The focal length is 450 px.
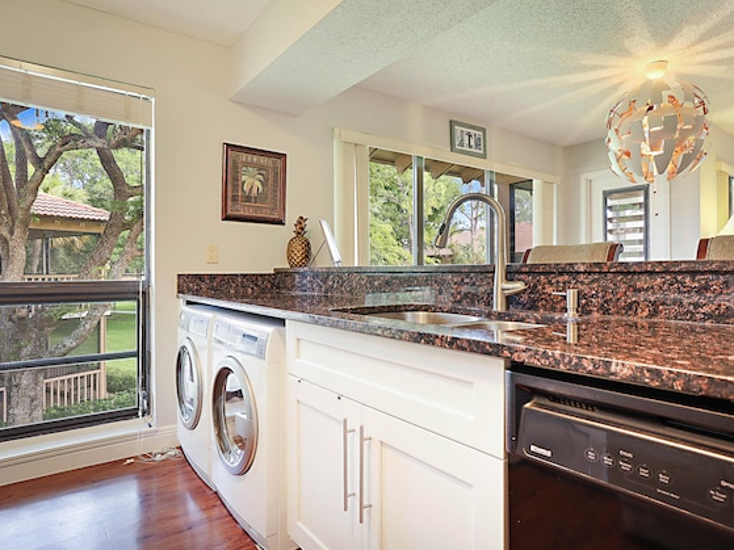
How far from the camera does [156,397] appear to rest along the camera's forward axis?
8.15 feet

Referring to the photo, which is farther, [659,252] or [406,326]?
[659,252]

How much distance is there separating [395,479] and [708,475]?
0.66 meters

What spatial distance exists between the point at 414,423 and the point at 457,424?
0.14 metres

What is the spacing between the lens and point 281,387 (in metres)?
1.49

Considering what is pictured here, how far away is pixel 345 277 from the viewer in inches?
94.3

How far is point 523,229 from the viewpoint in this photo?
15.4ft

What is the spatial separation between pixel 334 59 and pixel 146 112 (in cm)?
108

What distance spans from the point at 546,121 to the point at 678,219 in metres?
1.52

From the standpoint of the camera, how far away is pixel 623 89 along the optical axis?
11.1 feet

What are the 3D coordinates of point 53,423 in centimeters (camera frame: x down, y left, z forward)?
(76, 160, 231)

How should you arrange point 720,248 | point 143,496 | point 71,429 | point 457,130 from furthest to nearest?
point 457,130
point 71,429
point 143,496
point 720,248

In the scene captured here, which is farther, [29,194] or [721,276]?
[29,194]

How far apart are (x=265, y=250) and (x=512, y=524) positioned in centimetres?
236

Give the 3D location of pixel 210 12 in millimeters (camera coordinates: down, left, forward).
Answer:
(-1361, 809, 2329)

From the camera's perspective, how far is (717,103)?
3.53 metres

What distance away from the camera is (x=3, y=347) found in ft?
7.21

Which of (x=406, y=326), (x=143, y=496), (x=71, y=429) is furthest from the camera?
(x=71, y=429)

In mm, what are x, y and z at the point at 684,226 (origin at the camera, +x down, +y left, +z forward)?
(-446, -2915, 4073)

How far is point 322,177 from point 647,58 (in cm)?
227

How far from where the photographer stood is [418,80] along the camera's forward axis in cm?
319

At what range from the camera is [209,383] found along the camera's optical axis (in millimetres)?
1899

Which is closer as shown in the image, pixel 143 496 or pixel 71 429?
pixel 143 496
